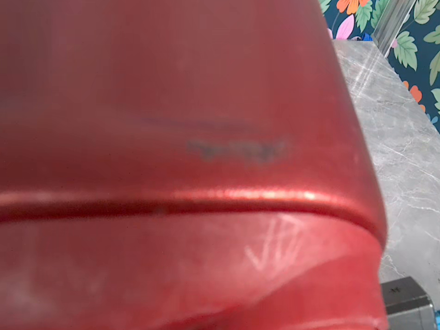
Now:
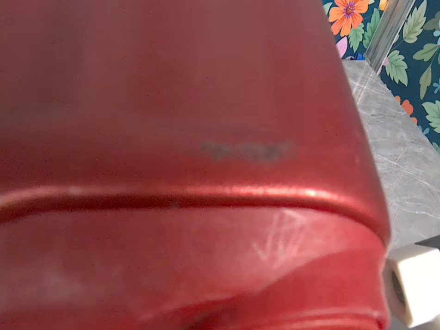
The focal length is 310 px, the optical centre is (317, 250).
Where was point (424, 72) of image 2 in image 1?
[435, 56]
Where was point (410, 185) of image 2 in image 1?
[416, 178]
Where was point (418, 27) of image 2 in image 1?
[430, 6]
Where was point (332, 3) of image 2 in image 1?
out of view
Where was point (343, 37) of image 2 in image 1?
[350, 15]
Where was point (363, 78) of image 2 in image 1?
[370, 61]
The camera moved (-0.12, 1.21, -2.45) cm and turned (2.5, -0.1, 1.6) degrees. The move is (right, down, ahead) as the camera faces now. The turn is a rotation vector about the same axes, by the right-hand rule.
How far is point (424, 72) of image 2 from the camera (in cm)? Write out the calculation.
Same point in image 1: (435, 56)
Lens distortion: small, but non-square pixels can throw off triangulation
Depth: about 61.1 cm
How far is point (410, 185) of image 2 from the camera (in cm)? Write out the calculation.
Same point in image 1: (416, 178)
Lens distortion: small
Corrected for the turn = (416, 178) rotated by (-2.5, 0.1, -1.6) degrees = (414, 189)
Parallax in x = 414 - 410 = 4 px, too small to triangulate
Depth: about 50.9 cm
